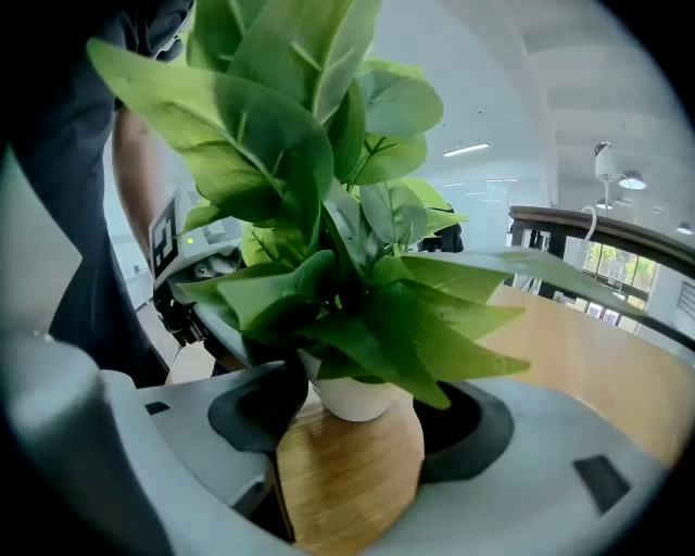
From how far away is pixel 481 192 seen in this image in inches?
130.64

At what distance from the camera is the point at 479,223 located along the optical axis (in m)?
3.568

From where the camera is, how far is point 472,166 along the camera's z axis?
10.617ft

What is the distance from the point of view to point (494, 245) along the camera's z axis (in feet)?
10.946
